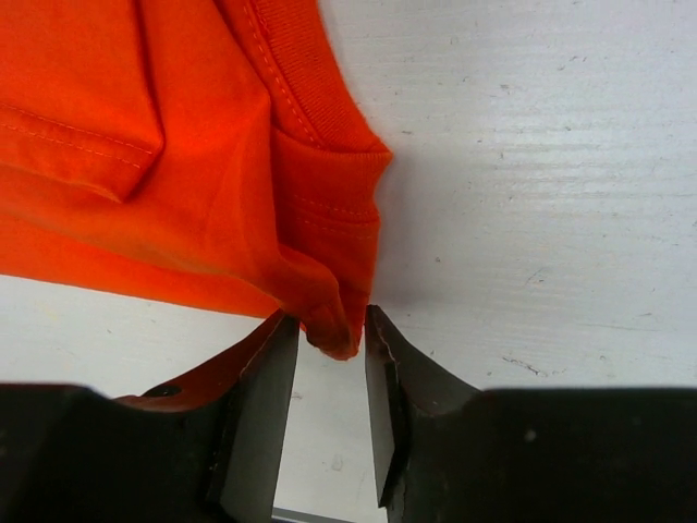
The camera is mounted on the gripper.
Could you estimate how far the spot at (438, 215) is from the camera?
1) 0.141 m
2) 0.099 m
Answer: 1
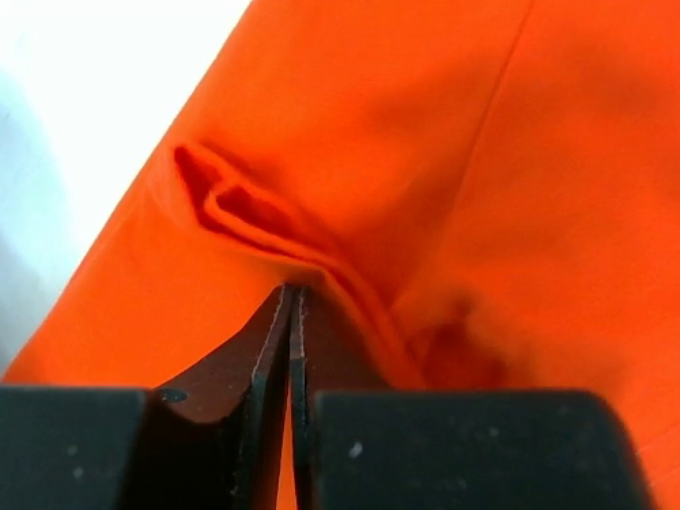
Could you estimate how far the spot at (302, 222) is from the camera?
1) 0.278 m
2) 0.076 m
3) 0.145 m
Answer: 3
